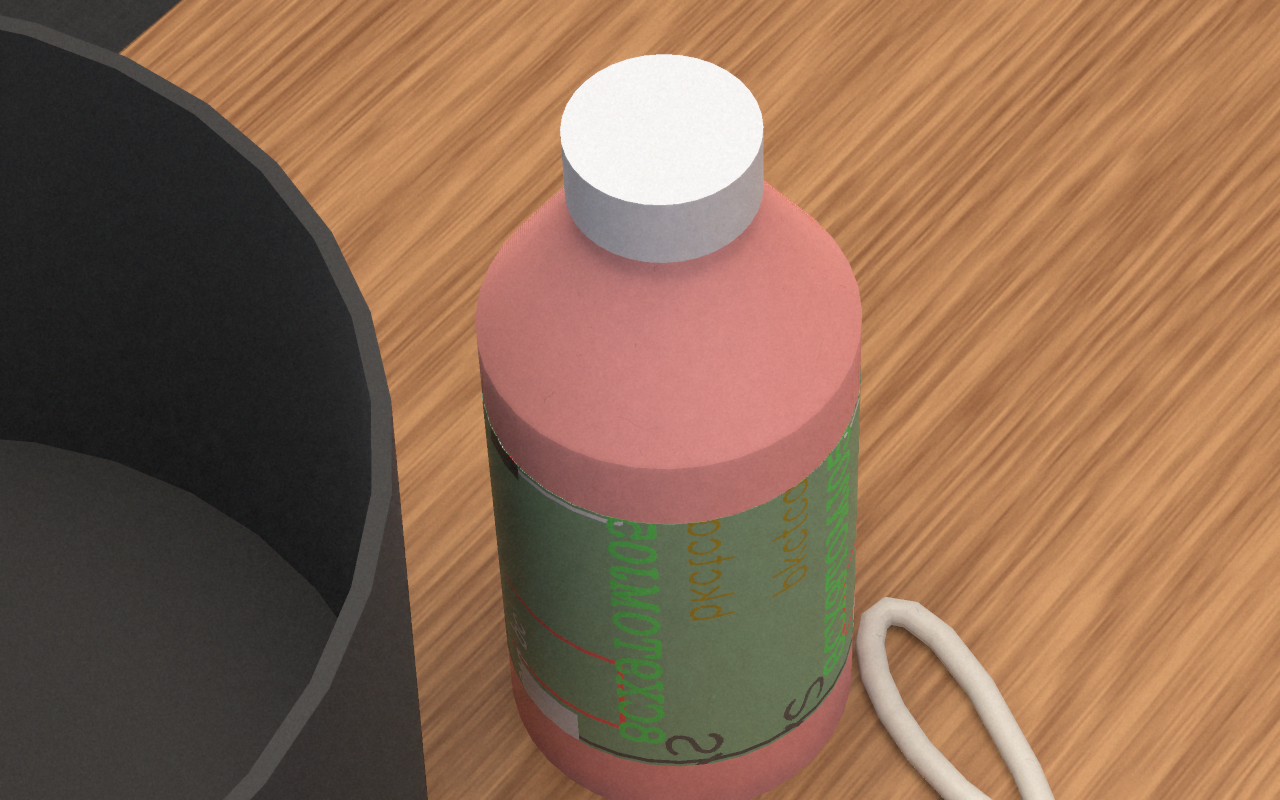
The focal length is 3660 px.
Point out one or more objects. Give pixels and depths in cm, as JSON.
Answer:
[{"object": "bottle", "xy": [673, 448], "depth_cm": 55.5}]

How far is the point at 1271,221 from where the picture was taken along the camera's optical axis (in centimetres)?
71.2

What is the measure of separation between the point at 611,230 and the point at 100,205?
0.12 meters

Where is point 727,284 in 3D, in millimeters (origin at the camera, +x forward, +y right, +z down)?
(548, 13, -17)

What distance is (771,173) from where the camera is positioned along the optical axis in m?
0.72

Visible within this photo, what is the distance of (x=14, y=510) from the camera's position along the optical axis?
67.3 cm

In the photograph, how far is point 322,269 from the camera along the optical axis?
566 millimetres

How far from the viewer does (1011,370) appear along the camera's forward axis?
27.22 inches

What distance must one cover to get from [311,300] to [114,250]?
61 mm

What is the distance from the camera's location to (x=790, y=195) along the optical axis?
72.0cm

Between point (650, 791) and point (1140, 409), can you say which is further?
point (1140, 409)

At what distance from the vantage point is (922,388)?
2.262ft

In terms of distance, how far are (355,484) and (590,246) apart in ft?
0.24

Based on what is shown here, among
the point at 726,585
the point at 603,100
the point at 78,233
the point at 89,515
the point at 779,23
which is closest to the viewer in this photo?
the point at 603,100

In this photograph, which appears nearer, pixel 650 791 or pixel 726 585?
pixel 726 585

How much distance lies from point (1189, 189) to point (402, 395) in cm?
16.0

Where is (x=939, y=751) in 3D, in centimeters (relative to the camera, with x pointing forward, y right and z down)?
(63.5, 5.2, 6.1)

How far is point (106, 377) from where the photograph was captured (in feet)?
2.16
